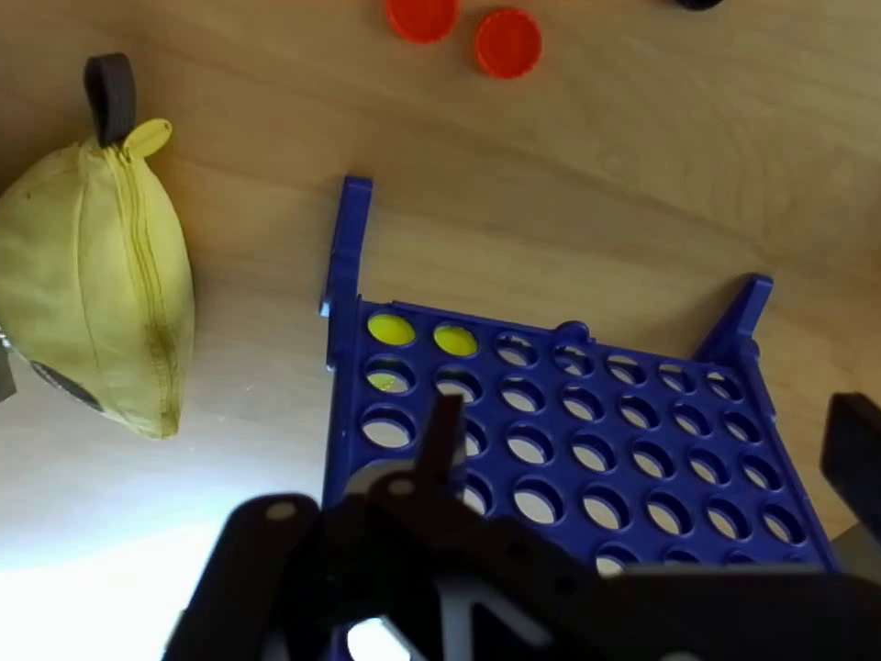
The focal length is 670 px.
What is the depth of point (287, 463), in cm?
53.5
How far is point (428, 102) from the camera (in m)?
0.336
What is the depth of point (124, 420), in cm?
41.5
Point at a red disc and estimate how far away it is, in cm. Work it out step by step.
Pixel: (507, 42)
Opposite edges: (474, 43), (541, 43)
Apparent span = 541 - 474 = 67 px
Real span ~ 3.1 cm
Distance from the camera = focal length * real span / apparent span = 670 * 3.1 / 67 = 31.0 cm
